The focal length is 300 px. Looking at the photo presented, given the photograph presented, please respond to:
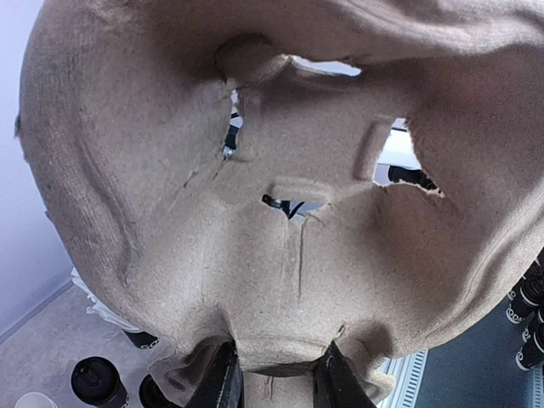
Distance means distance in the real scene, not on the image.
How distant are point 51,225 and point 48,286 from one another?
174mm

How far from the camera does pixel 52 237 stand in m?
0.597

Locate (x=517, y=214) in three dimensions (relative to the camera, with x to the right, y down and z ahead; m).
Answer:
(0.057, 0.002, 0.054)

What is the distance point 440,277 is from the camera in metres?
0.073

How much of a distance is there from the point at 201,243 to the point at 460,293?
0.074 m

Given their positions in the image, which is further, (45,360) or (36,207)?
(36,207)

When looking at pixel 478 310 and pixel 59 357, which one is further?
pixel 59 357

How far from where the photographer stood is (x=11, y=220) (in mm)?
481

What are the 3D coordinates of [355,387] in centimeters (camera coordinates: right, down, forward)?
(2.1, 4.5, 6.3)

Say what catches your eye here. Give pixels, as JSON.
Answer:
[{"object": "carrier", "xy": [170, 212]}]

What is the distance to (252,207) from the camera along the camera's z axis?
0.088 m

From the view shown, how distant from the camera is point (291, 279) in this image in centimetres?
8.3

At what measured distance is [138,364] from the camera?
1.670 feet

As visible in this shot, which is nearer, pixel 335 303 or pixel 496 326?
pixel 335 303

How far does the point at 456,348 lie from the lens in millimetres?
572

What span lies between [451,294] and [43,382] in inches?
28.27

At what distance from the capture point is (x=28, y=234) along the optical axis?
532mm

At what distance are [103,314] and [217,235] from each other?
1.304ft
